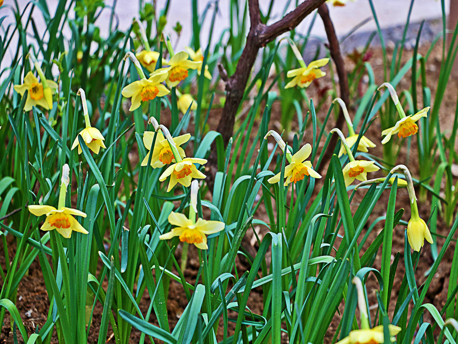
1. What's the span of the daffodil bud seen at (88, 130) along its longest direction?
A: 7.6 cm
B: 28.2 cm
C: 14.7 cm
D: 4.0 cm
A
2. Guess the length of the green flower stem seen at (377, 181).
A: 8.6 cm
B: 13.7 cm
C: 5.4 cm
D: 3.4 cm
C
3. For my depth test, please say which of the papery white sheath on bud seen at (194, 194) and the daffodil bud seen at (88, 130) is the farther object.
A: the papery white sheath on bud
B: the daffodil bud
B
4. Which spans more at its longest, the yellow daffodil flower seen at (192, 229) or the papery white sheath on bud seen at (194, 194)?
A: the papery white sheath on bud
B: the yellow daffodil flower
B
